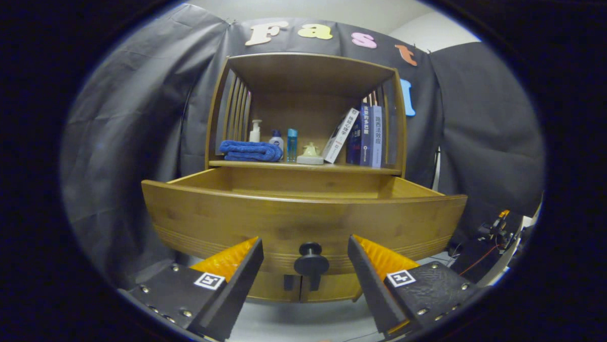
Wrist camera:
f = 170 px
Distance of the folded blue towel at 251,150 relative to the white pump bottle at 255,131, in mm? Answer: Just about 259 mm.
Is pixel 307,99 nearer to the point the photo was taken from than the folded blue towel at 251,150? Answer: no
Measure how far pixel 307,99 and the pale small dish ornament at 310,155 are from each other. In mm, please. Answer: My estimate is 447 mm.
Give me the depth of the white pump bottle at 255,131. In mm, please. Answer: 657 mm.
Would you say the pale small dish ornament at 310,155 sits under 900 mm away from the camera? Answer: yes
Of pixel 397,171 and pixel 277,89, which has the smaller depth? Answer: Pixel 397,171 is nearer.
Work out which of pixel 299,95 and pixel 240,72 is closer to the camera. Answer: Should be pixel 240,72.
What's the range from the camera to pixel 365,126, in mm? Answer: It's about 560 mm away.
